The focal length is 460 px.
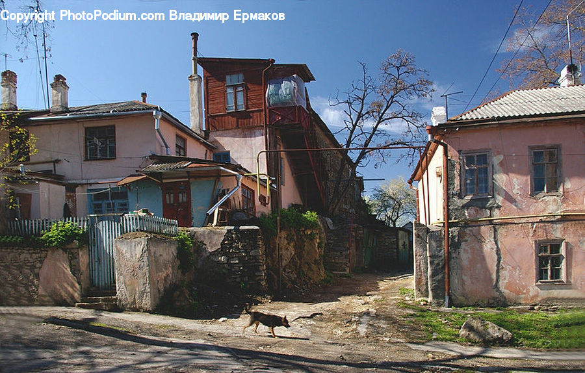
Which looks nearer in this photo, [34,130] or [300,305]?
[300,305]

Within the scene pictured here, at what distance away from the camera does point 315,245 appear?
67.3 feet

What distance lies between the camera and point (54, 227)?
40.2ft

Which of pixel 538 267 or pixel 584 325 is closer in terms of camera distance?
pixel 584 325

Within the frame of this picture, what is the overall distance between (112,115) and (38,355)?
1276 cm

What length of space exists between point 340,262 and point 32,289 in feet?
47.0

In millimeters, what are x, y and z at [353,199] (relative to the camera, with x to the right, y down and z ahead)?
(4870, 1005, 36375)

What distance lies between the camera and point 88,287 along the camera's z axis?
12.2 meters

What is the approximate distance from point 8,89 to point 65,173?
5153 mm

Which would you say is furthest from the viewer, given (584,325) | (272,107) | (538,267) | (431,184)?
(272,107)

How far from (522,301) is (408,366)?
7.08 meters

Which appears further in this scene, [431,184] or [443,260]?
[431,184]

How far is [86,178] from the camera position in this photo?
18625 mm

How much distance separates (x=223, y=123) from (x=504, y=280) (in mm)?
14825

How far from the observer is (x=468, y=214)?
565 inches

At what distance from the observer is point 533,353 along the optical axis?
10023mm

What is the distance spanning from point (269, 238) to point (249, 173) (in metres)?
3.56

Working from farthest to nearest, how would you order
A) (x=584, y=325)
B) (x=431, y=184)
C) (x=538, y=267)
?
1. (x=431, y=184)
2. (x=538, y=267)
3. (x=584, y=325)

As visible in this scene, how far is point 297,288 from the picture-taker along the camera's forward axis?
16.9 m

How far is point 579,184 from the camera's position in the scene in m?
13.9

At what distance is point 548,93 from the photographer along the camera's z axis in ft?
54.3

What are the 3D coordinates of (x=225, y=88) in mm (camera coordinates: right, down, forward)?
(-3407, -4954, 23234)

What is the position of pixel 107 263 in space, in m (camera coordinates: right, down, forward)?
(-4.98, 2.08, 12.36)
